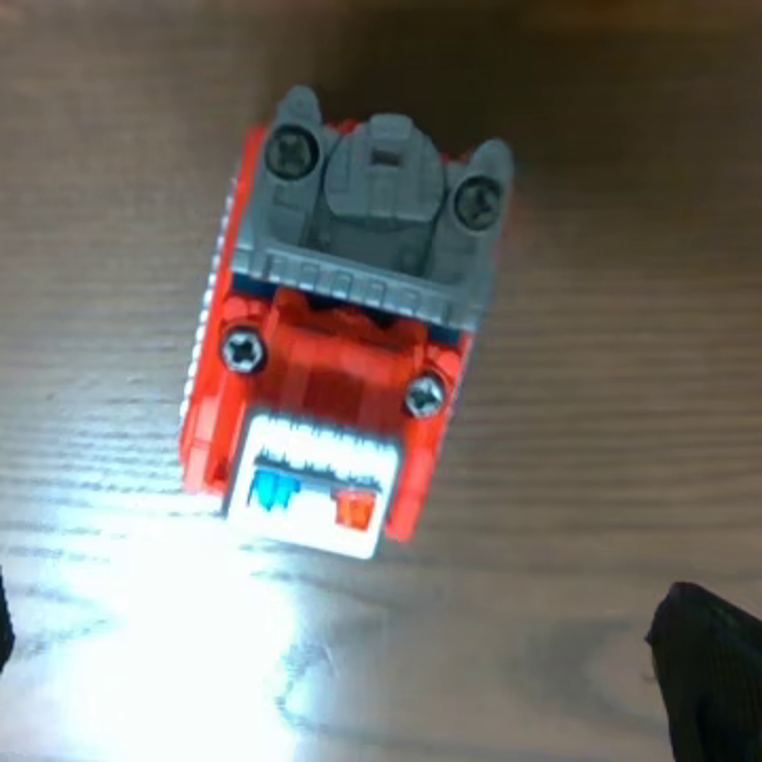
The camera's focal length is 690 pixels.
For the fingertips to be even with the red toy vehicle, the arm must advance 6.4 cm.
Getting the TCP in line with the red toy vehicle takes 0.4 cm to the right and 2.7 cm up.
